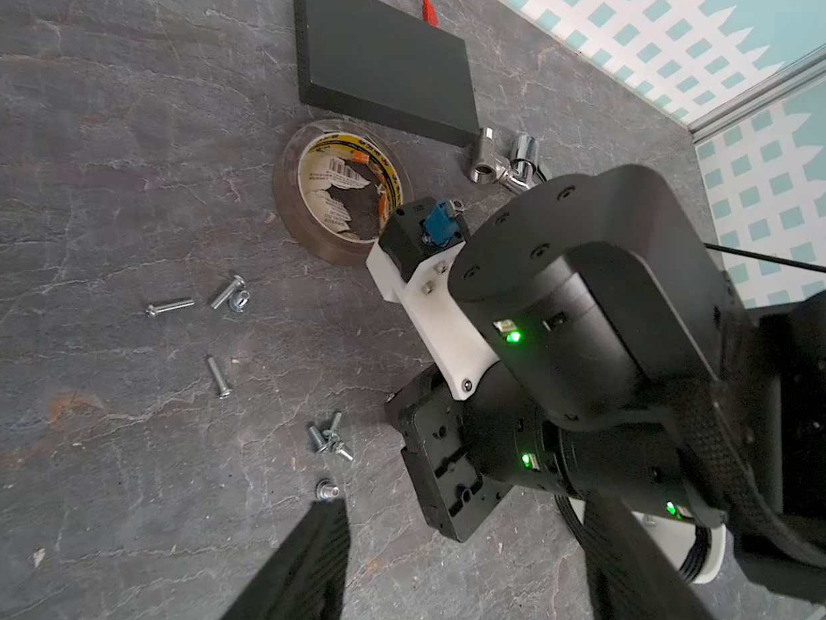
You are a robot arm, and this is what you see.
What's the approach-axis offset to the tape roll from the fingertips in centimetres? Just the number.
25.0
The tape roll — left of the gripper or not?
Yep
